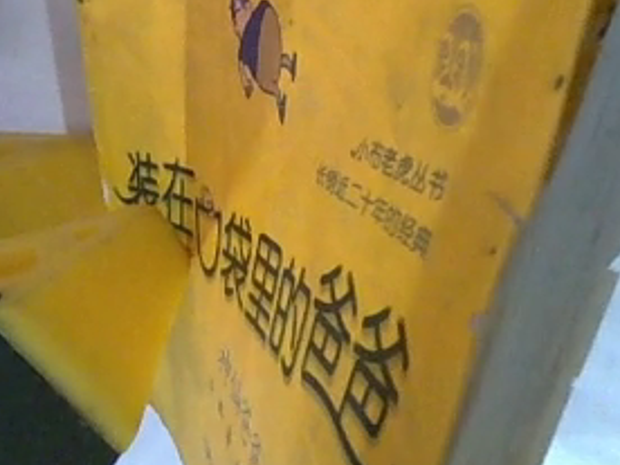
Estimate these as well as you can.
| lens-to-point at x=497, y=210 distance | 0.07 m |
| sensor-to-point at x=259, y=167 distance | 0.12 m |
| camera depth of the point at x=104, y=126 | 0.18 m |
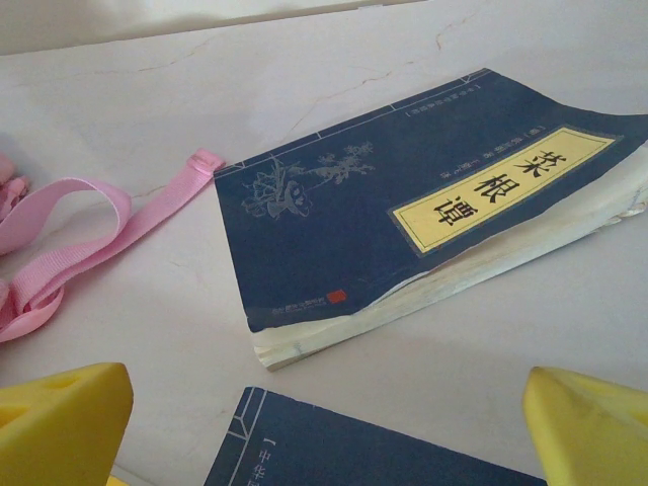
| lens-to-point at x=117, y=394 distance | 0.09 m |
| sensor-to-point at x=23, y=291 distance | 0.20 m |
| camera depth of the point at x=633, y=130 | 0.17 m |
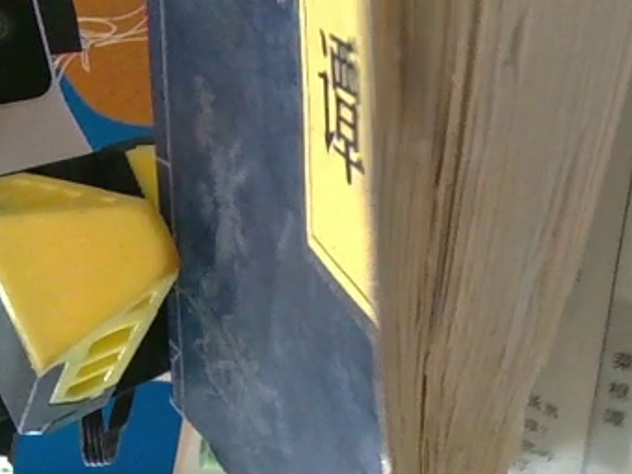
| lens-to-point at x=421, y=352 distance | 0.07 m |
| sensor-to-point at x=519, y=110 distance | 0.07 m |
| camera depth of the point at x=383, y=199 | 0.07 m |
